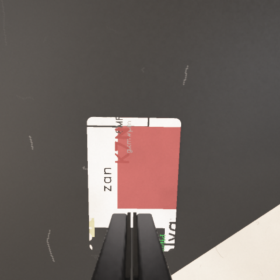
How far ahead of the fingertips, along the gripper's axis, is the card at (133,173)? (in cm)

4.7 centimetres

